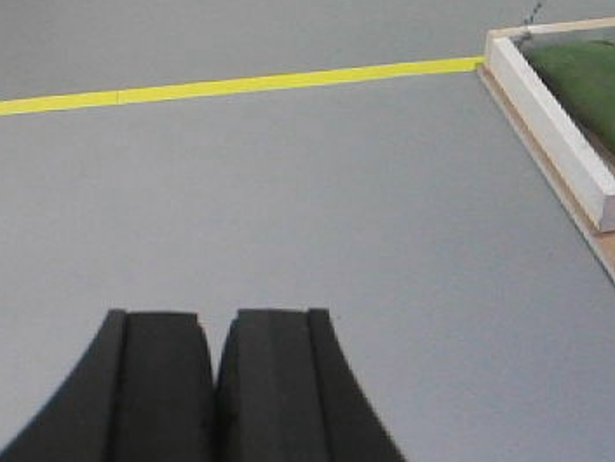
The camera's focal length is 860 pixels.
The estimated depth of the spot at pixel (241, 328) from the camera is 0.13m.
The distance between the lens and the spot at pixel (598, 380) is 1.23m.
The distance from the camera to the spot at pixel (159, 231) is 1.46m.
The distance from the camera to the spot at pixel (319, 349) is 0.13m.
